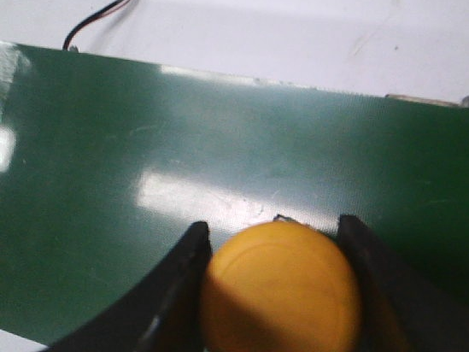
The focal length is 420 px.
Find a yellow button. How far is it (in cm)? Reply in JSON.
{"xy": [279, 290], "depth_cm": 8.9}
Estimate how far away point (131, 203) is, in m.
0.210
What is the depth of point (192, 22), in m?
0.309
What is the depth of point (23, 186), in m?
0.223
